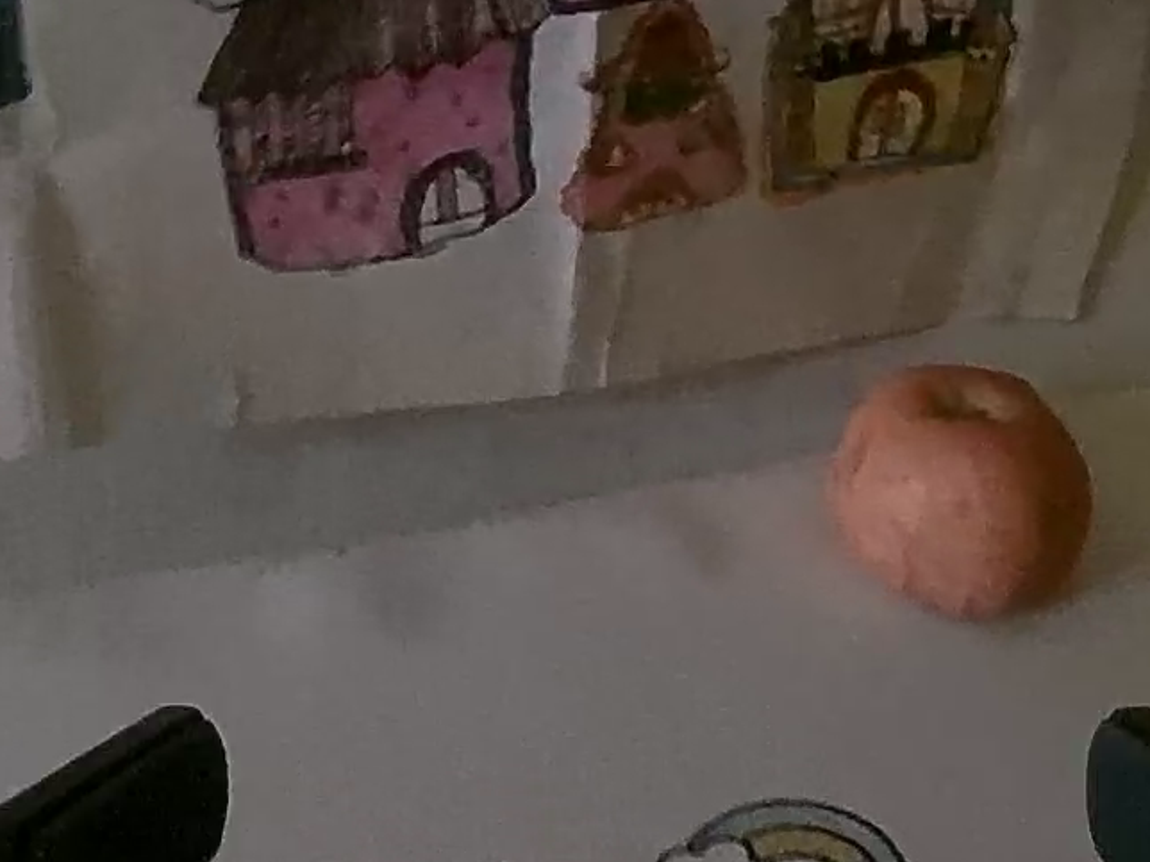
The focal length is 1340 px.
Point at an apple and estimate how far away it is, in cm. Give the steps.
Pixel: (959, 489)
Opposite edges: (831, 459), (1091, 524)
Size in the image = √((1091 - 831)² + (524 - 459)²) = 268 px
Physical size ≈ 7.0 cm
Depth = focal length · physical size / size in the image = 1340 · 7.0 / 268 = 35.0 cm
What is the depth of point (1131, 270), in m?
0.44
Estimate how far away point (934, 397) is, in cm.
33.7
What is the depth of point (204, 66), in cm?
28.5
